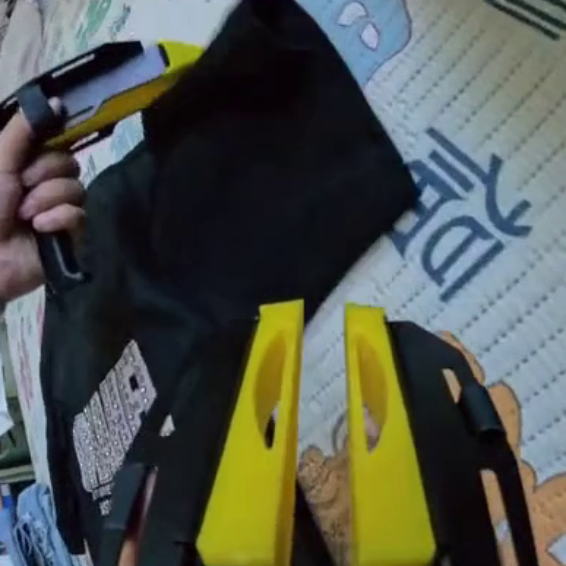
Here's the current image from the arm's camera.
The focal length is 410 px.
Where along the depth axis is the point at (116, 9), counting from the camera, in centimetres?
53.8 cm
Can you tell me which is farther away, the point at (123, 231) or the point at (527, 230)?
the point at (123, 231)
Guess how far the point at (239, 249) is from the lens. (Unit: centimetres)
26.9 cm
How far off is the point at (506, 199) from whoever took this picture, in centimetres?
15.7 cm
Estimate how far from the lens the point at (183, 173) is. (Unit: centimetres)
30.1 cm
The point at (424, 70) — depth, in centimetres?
18.7 cm
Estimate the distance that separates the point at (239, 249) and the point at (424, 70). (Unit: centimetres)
15.5 cm
